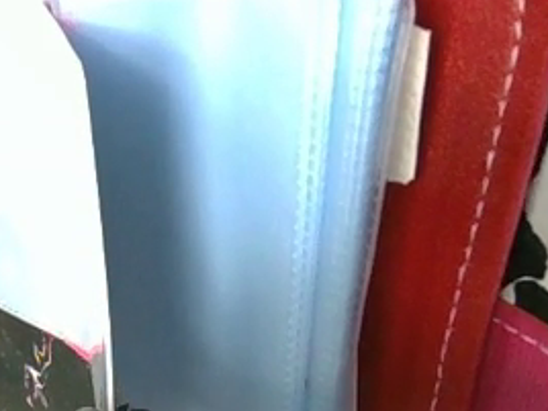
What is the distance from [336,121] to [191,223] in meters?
0.033

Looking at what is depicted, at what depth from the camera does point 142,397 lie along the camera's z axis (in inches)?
6.16

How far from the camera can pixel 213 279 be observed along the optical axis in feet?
0.431

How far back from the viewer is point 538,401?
0.363 ft

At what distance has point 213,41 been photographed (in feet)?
0.386

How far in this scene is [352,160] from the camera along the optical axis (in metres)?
0.107

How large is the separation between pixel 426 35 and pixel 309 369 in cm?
4.7

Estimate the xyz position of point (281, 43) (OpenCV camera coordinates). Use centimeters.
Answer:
(0.0, -1.9, 10.9)

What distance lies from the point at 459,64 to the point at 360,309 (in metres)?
0.034

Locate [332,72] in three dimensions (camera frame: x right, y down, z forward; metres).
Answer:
(0.006, -0.015, 0.105)

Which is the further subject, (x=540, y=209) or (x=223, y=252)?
(x=223, y=252)

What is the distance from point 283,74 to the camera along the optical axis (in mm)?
110

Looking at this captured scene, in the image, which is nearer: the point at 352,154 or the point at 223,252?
the point at 352,154

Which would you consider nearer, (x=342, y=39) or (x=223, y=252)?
(x=342, y=39)

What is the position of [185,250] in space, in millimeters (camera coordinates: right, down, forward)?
(-14, 7, 134)

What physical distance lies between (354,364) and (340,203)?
0.025 meters

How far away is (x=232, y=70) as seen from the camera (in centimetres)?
11.6

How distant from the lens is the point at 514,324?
11.1cm

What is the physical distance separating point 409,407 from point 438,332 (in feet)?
0.043

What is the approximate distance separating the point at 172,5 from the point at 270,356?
50mm

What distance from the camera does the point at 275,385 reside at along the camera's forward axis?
12.8 centimetres
